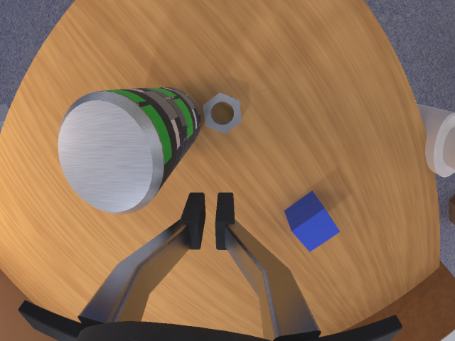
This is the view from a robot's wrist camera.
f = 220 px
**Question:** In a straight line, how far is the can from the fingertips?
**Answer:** around 2.5 inches

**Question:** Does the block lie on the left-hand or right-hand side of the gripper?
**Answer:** right

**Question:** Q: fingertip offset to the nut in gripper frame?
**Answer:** 0.2 inches to the right, 1.4 inches up, 3.1 inches forward

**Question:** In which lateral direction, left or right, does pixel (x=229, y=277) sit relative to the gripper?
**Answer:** right

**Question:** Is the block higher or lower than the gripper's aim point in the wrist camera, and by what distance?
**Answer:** 2.0 inches down

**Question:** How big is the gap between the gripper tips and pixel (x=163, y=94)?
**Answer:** around 3.0 inches

